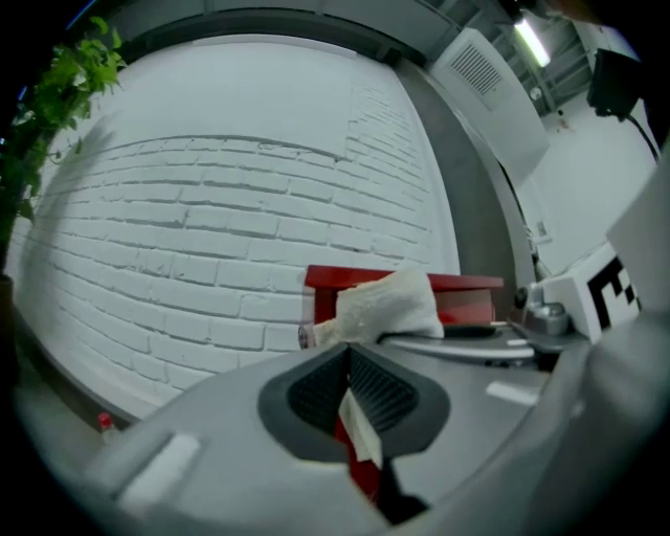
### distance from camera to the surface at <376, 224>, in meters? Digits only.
0.454

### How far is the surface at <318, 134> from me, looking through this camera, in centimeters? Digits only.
45.0

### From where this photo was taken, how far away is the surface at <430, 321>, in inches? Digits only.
4.0

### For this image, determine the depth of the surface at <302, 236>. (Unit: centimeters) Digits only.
37.6

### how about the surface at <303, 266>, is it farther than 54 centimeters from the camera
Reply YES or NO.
NO

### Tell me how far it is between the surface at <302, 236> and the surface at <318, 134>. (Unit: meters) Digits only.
0.391

